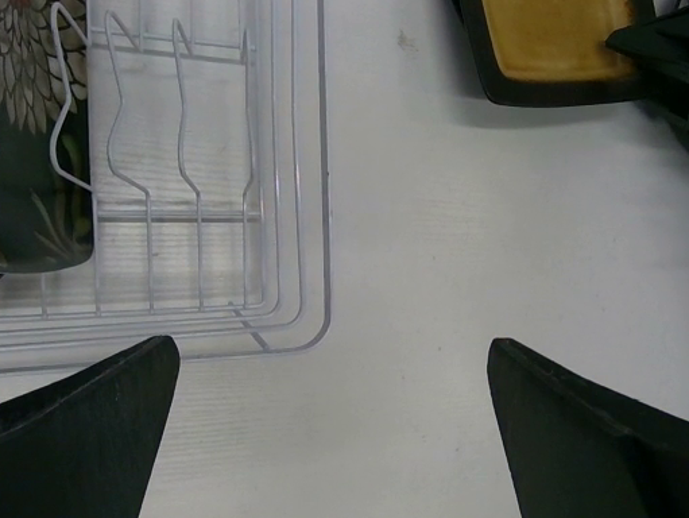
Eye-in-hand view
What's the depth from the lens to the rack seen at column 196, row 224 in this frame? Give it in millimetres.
362 millimetres
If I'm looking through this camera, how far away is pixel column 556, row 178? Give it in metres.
0.473 metres
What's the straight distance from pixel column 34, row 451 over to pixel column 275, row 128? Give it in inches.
12.7 inches
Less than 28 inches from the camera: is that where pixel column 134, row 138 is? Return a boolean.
true
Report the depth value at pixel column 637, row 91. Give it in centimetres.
44.0 centimetres
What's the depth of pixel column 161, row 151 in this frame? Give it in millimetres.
355 millimetres
